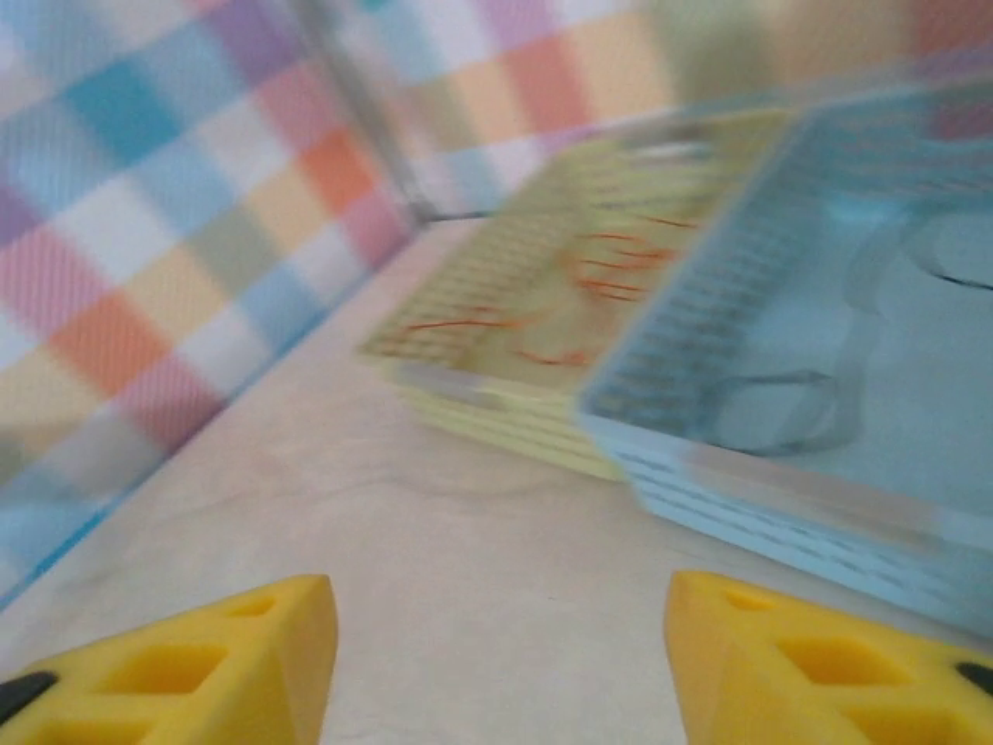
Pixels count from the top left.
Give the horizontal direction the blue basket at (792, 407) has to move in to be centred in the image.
Left

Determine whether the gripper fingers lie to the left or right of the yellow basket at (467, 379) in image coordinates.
Right

